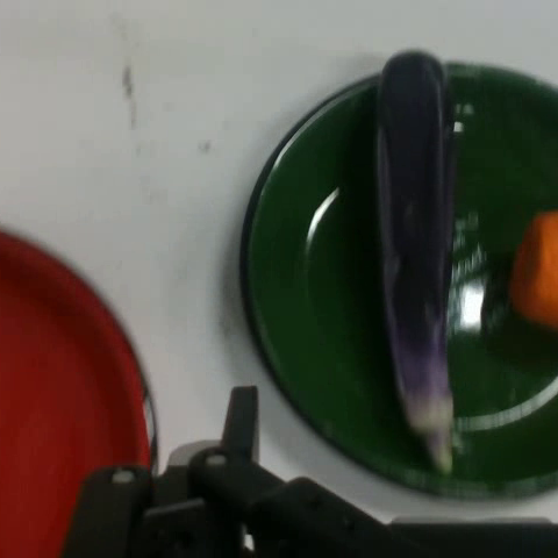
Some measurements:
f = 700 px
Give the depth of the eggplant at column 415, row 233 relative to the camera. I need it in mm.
It's 336 millimetres away.
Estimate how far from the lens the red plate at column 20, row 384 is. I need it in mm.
348 millimetres, roughly.
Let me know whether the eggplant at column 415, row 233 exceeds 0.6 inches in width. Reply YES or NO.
YES
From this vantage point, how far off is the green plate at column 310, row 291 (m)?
Its depth is about 0.367 metres.
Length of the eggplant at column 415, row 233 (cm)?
Somewhere around 18.5 centimetres.
